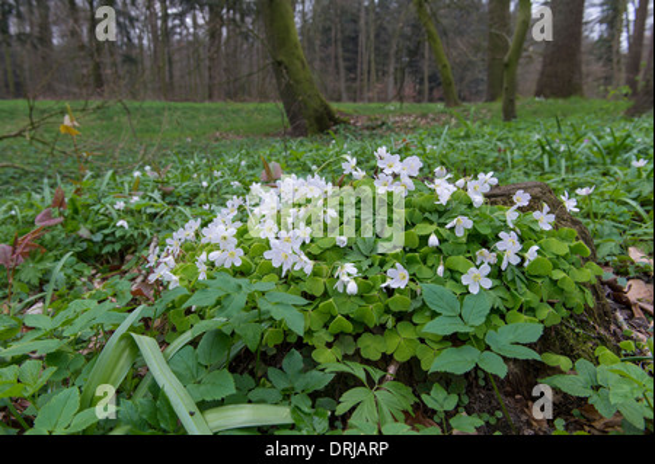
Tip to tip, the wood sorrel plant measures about 48.8 cm.
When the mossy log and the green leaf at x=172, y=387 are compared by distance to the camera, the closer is the green leaf.
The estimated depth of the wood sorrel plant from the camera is 51.2 cm.
